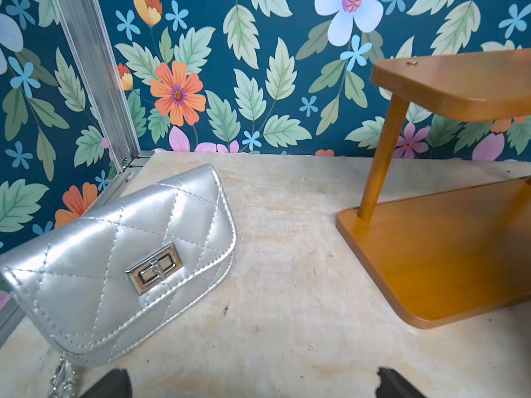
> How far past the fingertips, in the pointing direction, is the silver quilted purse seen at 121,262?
Approx. 7.5 cm.
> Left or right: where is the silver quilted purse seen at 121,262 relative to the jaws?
Left.
